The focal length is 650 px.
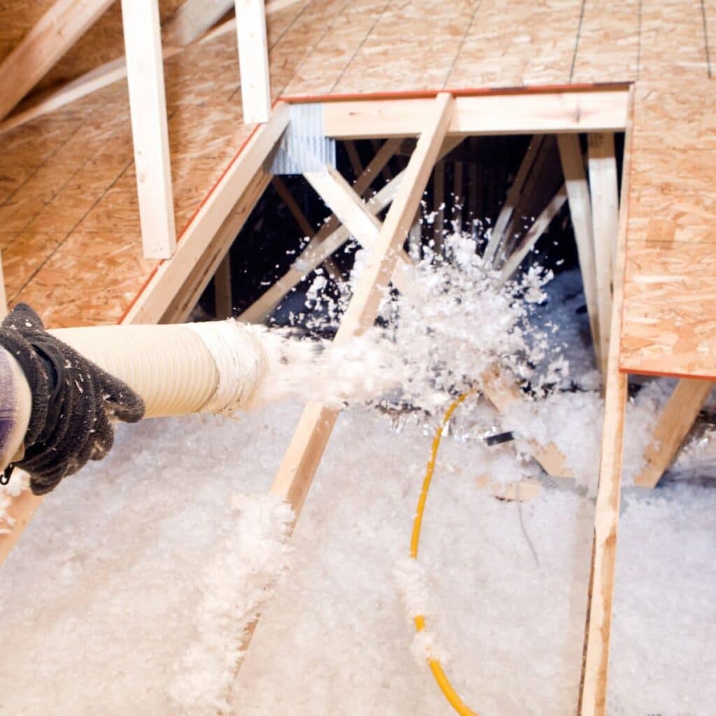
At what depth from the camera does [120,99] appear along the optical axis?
2.70 metres

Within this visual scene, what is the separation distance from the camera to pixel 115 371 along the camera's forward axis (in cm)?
93

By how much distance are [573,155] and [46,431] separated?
248 centimetres

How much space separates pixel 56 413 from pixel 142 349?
9.3 inches

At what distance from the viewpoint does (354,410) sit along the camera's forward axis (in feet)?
10.3

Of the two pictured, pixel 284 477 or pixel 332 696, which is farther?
pixel 332 696

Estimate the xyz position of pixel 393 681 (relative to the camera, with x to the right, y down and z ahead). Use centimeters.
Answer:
(10, 95, 192)

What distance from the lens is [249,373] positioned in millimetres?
1151

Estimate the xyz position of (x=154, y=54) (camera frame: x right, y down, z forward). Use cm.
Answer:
(-55, -82, 177)

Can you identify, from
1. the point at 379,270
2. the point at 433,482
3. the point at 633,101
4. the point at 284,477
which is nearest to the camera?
the point at 284,477

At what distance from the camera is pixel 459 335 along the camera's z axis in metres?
2.63

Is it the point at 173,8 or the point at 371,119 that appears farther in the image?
the point at 173,8

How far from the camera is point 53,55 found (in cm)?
238

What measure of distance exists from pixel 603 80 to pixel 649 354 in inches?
48.2

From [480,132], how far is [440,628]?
1.69 meters

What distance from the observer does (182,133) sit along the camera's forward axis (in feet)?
7.84

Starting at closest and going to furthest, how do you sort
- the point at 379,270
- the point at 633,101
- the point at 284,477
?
the point at 284,477, the point at 379,270, the point at 633,101

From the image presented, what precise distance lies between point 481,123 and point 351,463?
57.9 inches

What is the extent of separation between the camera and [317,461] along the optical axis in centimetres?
137

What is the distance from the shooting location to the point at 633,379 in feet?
10.8

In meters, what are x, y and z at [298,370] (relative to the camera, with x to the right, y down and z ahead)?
(-0.12, 0.03, 1.37)

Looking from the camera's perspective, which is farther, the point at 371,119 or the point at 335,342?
the point at 371,119

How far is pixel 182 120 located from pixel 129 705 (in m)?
1.96
